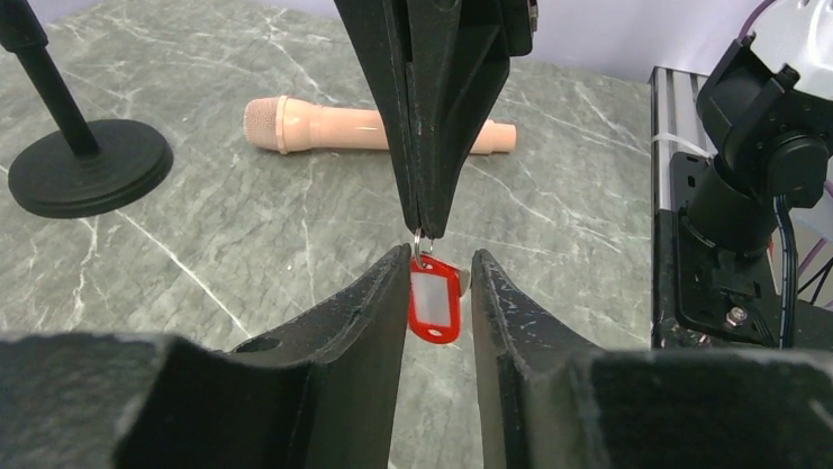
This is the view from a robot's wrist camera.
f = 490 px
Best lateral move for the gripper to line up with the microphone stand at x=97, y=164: left.
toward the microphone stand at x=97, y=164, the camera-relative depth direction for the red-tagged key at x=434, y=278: farther
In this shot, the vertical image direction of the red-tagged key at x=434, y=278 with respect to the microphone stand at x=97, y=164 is down.
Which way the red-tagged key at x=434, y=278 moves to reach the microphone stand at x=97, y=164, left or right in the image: left.
